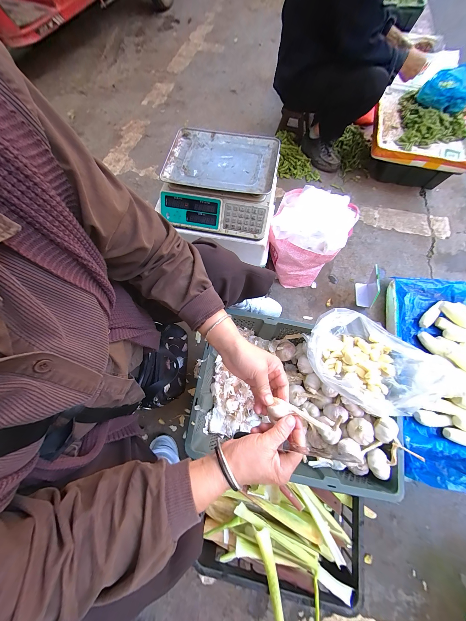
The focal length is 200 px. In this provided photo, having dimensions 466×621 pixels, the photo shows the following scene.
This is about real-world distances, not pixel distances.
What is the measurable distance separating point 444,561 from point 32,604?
1.01 metres

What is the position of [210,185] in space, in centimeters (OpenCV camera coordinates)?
(-6.4, -36.3, 59.1)

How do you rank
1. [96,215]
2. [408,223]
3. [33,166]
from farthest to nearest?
[408,223], [96,215], [33,166]

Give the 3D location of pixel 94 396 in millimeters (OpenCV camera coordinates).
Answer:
(-190, 118, 281)

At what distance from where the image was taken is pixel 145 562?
20.4 cm

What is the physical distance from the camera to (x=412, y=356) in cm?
47.8

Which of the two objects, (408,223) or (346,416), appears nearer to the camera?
(346,416)

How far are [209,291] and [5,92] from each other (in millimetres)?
261

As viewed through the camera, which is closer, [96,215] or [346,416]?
[96,215]

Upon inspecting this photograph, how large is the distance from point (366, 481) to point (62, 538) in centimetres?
56.2

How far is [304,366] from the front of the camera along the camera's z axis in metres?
0.56

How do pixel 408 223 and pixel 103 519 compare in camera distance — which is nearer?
pixel 103 519

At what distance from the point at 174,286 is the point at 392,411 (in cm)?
49.6

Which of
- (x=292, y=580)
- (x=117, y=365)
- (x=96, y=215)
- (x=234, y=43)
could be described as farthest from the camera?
(x=234, y=43)

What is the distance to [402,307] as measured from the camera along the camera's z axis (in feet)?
2.66

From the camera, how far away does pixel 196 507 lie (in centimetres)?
23.6

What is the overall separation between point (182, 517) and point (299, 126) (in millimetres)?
1629

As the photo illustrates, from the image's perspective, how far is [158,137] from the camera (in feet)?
4.00

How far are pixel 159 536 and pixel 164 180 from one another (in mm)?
738

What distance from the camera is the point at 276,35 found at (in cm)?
157.2

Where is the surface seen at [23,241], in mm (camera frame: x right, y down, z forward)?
(-164, -54, 159)

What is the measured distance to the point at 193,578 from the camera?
56.6cm

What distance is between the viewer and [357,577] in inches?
18.94
